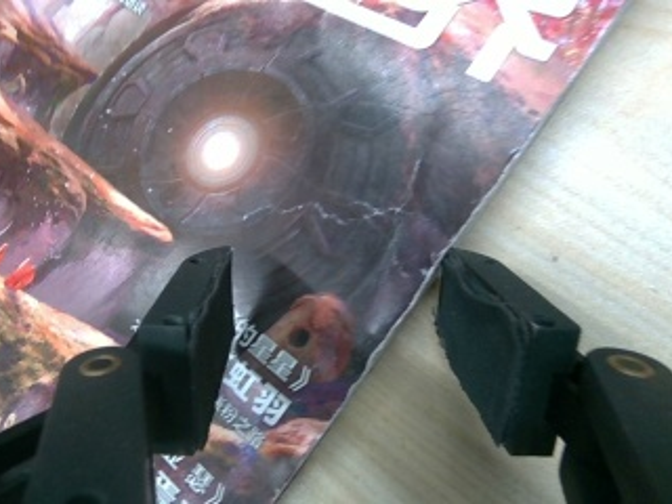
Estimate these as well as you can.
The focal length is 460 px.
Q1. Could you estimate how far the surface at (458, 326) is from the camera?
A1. 3.4 inches

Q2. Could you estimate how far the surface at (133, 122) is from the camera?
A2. 5.2 inches

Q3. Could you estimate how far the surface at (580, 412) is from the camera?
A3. 2.7 inches

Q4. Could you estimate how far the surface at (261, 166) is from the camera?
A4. 4.8 inches

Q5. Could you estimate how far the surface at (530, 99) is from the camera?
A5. 4.4 inches

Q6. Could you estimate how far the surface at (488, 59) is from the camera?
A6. 4.6 inches

